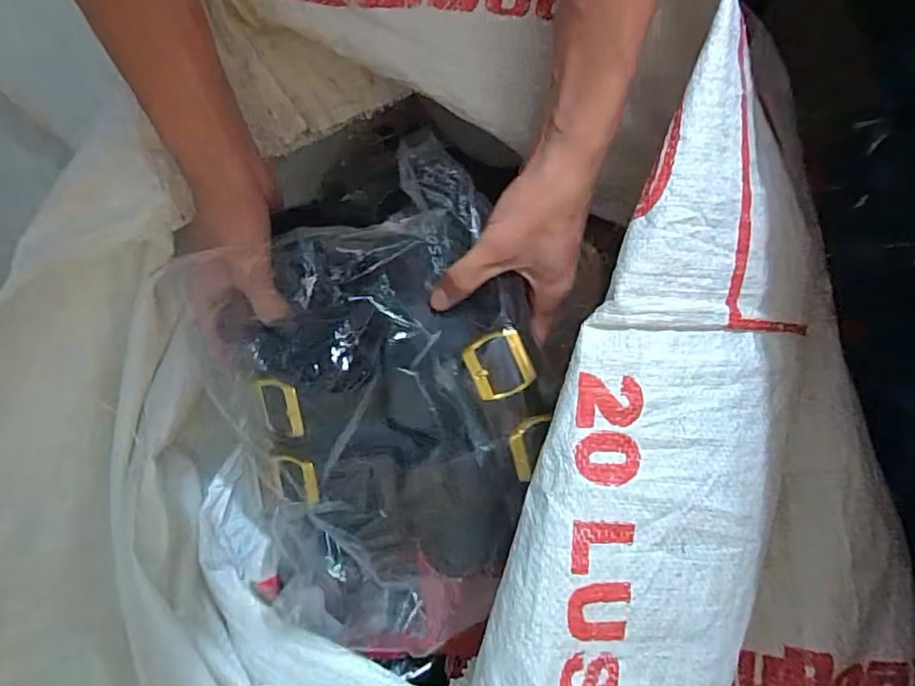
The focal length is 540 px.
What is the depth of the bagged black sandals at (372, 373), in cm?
33.8
